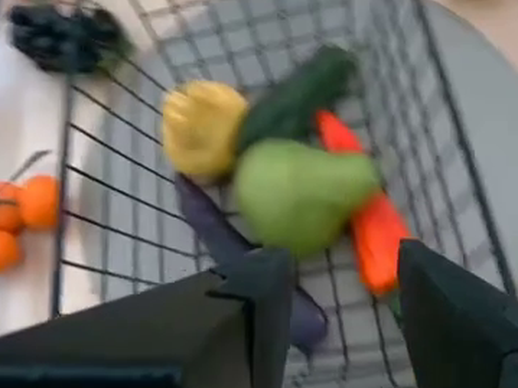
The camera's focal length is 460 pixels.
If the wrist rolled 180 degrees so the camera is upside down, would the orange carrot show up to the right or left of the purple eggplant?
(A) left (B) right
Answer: A
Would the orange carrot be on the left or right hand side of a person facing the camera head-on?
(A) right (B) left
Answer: B
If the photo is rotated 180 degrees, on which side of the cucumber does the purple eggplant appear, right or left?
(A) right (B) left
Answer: A
